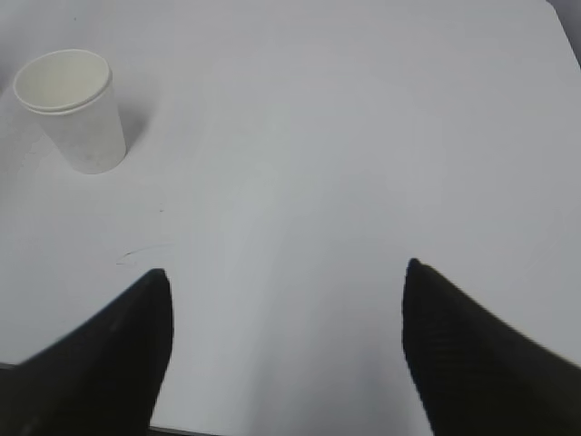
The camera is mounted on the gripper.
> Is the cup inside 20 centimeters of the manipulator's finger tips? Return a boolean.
False
